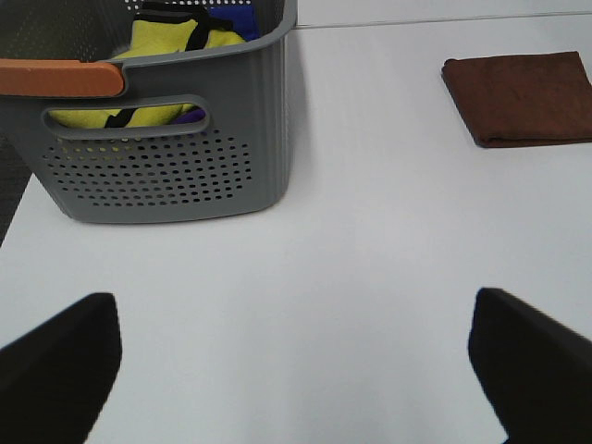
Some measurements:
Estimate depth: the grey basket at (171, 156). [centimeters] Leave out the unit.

36.5

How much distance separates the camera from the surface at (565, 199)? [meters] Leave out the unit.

0.441

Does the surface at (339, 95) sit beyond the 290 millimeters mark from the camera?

yes

